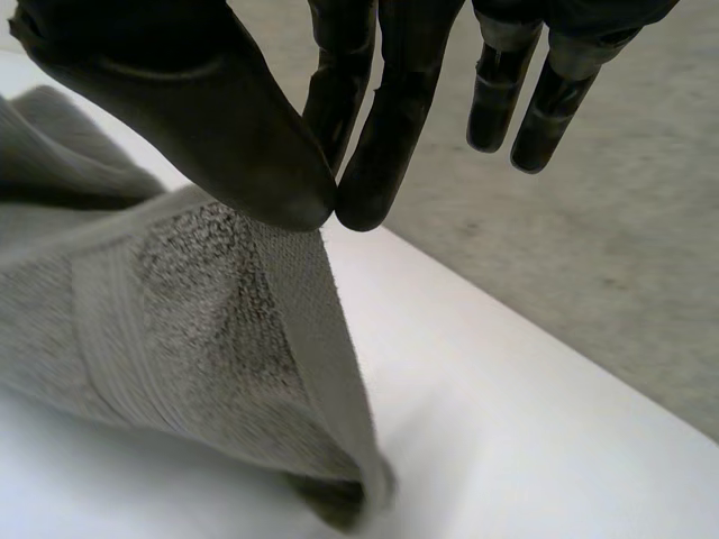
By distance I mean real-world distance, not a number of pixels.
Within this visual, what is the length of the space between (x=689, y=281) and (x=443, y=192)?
1.120ft

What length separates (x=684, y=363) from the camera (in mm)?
566

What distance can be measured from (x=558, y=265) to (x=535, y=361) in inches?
5.78

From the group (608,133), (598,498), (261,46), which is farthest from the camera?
(261,46)

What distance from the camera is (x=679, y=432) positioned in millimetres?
549

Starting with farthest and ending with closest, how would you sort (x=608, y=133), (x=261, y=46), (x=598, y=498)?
(x=261, y=46) > (x=608, y=133) > (x=598, y=498)

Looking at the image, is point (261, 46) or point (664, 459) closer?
point (664, 459)

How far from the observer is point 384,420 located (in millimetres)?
408

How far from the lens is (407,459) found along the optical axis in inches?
15.01

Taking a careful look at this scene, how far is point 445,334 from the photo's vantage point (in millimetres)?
547

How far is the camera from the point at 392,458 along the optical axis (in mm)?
379

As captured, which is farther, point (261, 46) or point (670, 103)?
point (261, 46)

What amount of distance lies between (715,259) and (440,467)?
0.432 m

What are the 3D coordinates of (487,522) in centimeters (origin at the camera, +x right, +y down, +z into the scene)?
(10.5, 20.6, 35.1)

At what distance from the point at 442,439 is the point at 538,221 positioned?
35.9cm

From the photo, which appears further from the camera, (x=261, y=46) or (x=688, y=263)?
(x=261, y=46)

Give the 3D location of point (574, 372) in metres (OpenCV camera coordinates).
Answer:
(0.288, 0.140, 0.579)

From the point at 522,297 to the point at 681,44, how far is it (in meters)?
0.362

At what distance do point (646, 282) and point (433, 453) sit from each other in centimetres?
38.6

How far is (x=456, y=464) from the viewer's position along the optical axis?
0.389 metres

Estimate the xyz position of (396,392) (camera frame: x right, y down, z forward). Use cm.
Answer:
(4.0, 12.6, 44.1)

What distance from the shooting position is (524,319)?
647 millimetres

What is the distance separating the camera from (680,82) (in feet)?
1.700
